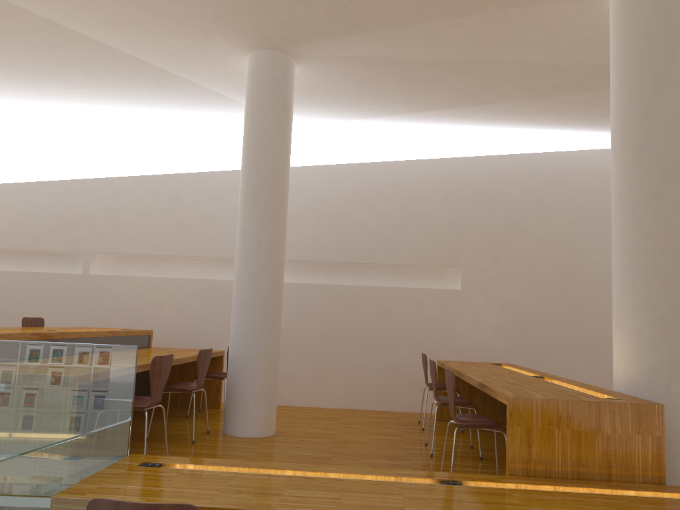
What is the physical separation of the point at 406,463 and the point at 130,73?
4.52 m

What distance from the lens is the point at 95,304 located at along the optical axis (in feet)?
22.5

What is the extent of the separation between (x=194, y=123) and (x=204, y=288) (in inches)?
78.0

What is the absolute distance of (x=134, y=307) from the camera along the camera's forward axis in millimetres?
6818

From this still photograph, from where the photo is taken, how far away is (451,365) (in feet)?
17.4

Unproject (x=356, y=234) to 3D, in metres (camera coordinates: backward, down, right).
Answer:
(-6.79, -0.24, 0.20)

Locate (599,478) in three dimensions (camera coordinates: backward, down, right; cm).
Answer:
(-289, 110, 128)

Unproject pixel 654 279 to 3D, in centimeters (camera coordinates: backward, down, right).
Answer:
(-342, 14, 182)

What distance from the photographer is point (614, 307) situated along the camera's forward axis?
361 centimetres

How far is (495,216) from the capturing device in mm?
6733

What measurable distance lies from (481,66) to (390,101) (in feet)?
3.76

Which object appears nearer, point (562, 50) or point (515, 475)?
point (515, 475)

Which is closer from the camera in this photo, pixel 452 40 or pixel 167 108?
pixel 452 40

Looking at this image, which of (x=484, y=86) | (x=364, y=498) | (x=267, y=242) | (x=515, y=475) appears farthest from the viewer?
(x=484, y=86)

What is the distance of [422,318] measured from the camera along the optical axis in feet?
21.8

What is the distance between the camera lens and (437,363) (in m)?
6.03

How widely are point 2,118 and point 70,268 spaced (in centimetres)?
201

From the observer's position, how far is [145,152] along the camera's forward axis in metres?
7.16

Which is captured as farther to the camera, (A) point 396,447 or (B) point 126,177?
(B) point 126,177

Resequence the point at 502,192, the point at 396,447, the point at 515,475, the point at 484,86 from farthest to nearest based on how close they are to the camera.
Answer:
1. the point at 502,192
2. the point at 484,86
3. the point at 396,447
4. the point at 515,475

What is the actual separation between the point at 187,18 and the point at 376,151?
9.55 ft

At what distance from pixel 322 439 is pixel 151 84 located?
13.0ft

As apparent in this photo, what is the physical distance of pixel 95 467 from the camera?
269 cm
